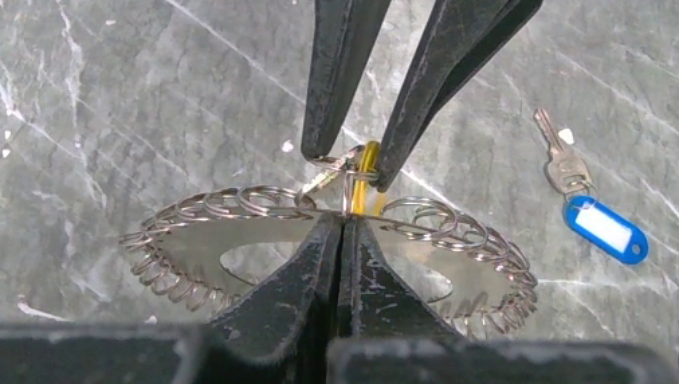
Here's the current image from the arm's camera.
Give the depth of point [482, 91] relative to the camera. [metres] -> About 0.336 metres.
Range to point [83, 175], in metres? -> About 0.305 metres.
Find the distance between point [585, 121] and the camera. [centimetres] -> About 33.2 centimetres.
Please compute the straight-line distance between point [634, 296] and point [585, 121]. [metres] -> About 0.102 metres.
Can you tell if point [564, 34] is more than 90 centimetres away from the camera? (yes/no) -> No.
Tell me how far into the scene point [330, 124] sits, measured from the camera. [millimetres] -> About 153 millimetres.
